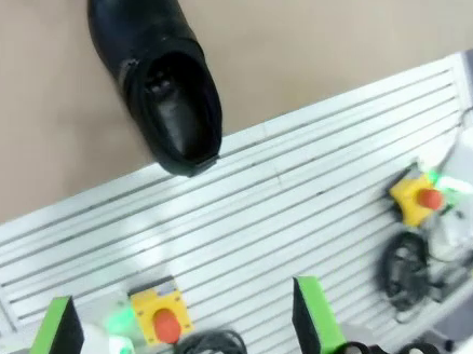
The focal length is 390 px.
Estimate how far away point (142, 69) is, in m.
0.328
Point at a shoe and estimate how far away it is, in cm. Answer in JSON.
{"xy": [148, 49], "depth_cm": 33.0}
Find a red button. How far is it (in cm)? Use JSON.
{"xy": [167, 327], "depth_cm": 50.9}
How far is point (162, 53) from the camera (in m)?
0.326
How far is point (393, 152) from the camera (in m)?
0.662
